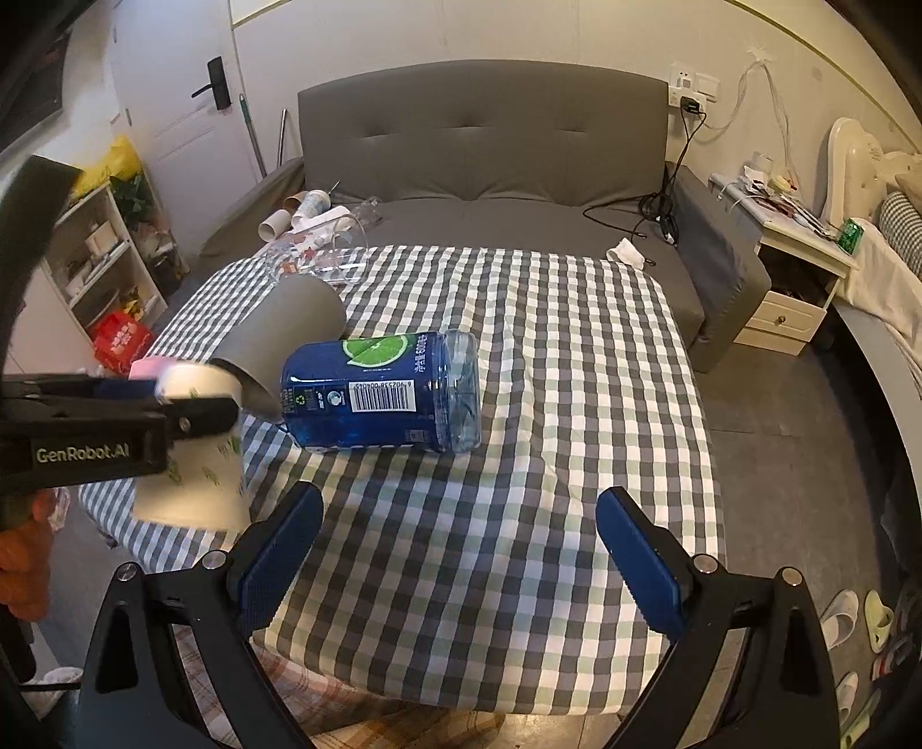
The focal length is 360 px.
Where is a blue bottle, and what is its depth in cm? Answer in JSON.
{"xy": [411, 388], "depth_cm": 17.3}
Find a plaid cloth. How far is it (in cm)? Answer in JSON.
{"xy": [456, 581], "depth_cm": 16.8}
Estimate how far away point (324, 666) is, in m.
0.136
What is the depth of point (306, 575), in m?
0.169
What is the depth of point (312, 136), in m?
0.884
